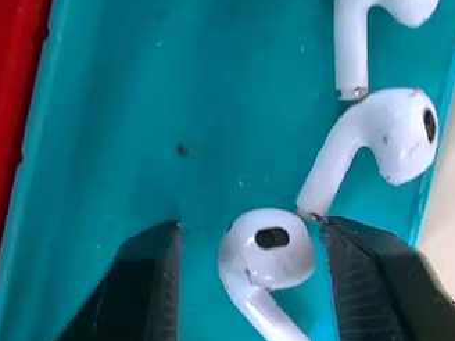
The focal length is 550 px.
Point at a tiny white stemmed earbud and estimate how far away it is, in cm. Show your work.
Location: (265, 255)
Edge pixels: (262, 336), (269, 208)
Size in the image = √((269 - 262)² + (336 - 208)²) = 128 px
Physical size ≈ 2.6 cm
Distance = focal length × physical size / size in the image = 550 × 2.6 / 128 = 11.2 cm
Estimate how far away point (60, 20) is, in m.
0.093
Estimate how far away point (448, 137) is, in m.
0.133
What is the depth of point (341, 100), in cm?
12.1
